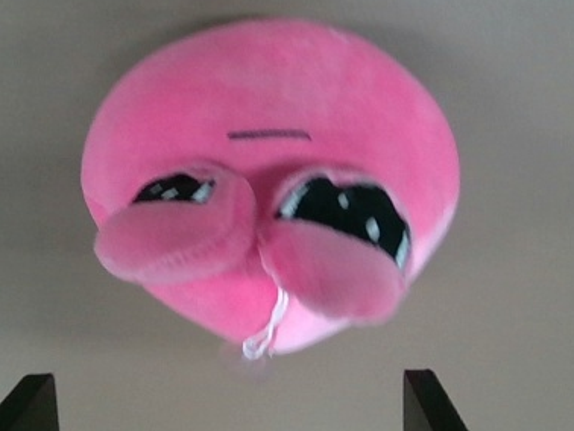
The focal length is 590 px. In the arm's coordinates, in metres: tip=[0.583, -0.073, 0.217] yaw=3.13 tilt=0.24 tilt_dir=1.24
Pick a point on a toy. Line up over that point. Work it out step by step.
Toy: at (266, 182)
Spot straight below the gripper: (253, 259)
Error right in the picture ~ 0.004 m
Error up in the picture ~ 0.024 m
Picture right, in the arm's axes = (cos(yaw), sin(yaw)) = (cos(3.13), sin(3.13)) = (-1.000, 0.012)
Picture up, in the arm's axes = (-sin(yaw), cos(yaw)) = (-0.012, -1.000)
Move = error right * picture right + error up * picture up = 0.004 * (-1.000, 0.012) + 0.024 * (-0.012, -1.000) = (-0.004, -0.024) m
New position = tip + move = (0.583, -0.073) + (-0.004, -0.024) = (0.579, -0.097) m
Distance to move = sqrt((-0.004)**2 + (-0.024)**2) = 0.024 m
Already lined up (within 0.02 m)? 0.024 >= 0.02, so no
